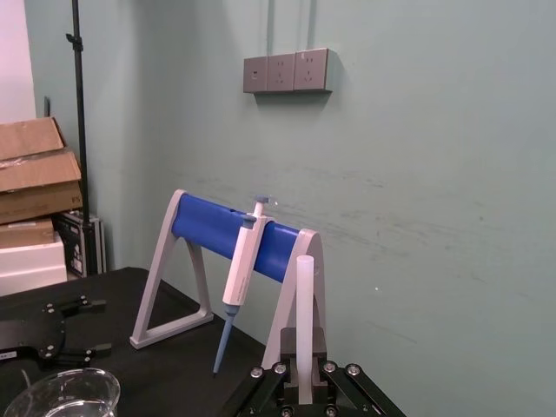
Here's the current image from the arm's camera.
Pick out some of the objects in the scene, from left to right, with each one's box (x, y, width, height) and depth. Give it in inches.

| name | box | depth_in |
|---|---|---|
| white foam box | [0, 234, 67, 62] | 60.1 |
| cardboard box | [0, 218, 54, 30] | 61.6 |
| cardboard box | [0, 118, 82, 106] | 61.9 |
| glass beaker | [3, 368, 117, 49] | 14.4 |
| blue white pipette stand | [129, 189, 197, 180] | 20.6 |
| white pipette | [213, 196, 61, 180] | 17.2 |
| wall power socket | [243, 48, 95, 46] | 30.3 |

